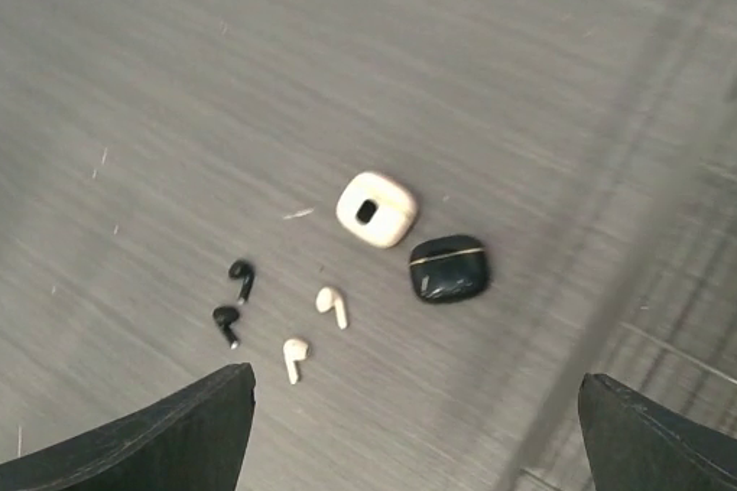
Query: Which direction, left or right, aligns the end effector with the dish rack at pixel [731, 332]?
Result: I'd say right.
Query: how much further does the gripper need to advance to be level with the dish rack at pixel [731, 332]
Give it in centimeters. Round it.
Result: Close to 14cm.
